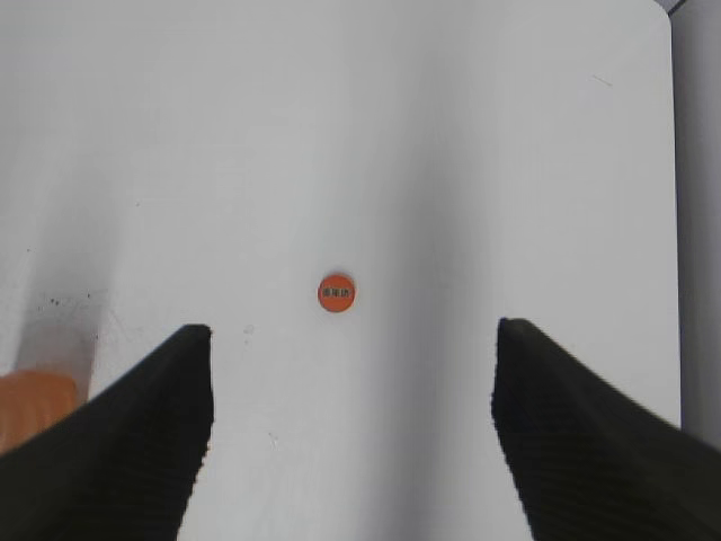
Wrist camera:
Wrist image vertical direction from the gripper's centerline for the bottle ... down
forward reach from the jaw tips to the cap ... 28.0 centimetres
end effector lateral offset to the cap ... left 1.2 centimetres
